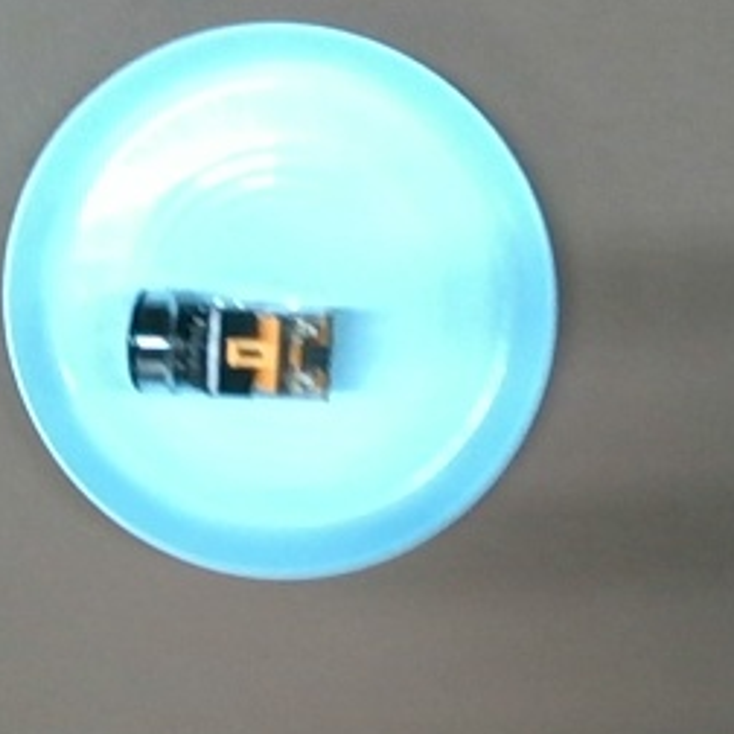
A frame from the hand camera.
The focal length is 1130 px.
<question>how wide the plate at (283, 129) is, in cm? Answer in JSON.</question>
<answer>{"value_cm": 18.5}</answer>
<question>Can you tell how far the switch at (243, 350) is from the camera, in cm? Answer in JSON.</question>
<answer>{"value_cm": 36.3}</answer>
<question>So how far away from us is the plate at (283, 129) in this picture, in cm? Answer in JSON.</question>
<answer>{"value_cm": 37.8}</answer>
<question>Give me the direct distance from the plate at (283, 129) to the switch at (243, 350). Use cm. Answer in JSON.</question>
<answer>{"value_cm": 7.8}</answer>
